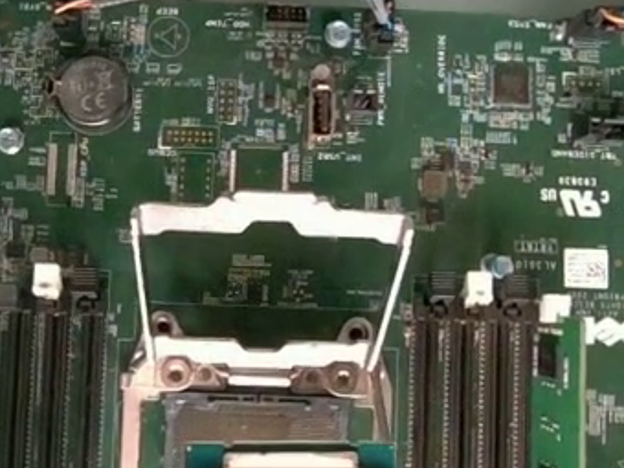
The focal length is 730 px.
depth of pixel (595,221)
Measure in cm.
22.0 centimetres.

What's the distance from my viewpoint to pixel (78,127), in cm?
20.5 centimetres.

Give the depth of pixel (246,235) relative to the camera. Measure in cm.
20.9 centimetres.

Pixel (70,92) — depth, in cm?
20.1 centimetres.

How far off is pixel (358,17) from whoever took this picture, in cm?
21.8 centimetres.

